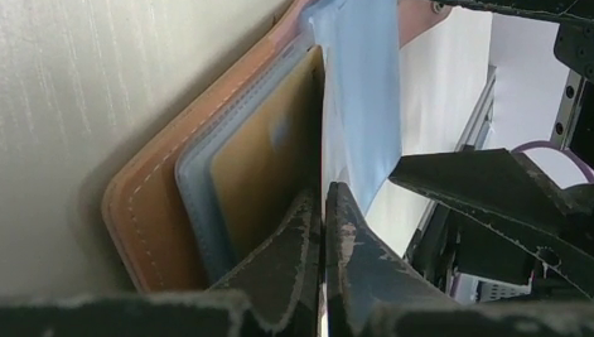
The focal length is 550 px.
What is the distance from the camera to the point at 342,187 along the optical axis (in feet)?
0.45

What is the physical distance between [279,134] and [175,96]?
1.18 inches

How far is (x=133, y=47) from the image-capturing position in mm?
98

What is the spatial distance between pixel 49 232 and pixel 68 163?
1.1cm

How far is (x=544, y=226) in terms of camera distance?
223mm

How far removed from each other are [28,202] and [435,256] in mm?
340

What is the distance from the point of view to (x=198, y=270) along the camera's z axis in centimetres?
11.5

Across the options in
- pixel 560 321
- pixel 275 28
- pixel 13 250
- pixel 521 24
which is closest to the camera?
pixel 560 321

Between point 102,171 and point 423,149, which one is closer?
point 102,171

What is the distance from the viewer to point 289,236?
0.10 metres

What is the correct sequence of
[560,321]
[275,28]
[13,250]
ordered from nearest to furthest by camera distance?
[560,321], [13,250], [275,28]

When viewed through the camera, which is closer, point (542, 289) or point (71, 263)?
point (71, 263)

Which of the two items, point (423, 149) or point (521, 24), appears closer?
point (423, 149)

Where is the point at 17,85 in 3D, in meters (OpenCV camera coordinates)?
(-0.040, -0.012, 0.079)

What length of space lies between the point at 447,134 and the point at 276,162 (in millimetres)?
303

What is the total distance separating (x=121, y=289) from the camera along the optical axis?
107mm

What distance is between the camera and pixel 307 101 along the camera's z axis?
144 millimetres

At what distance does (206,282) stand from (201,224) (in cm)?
1.5

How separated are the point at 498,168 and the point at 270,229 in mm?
157

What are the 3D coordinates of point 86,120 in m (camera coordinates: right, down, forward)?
(-0.035, -0.008, 0.092)

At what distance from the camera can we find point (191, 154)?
0.10 meters

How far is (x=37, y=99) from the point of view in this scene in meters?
0.08

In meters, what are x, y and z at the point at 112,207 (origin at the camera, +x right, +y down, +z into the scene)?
(-0.031, 0.006, 0.095)
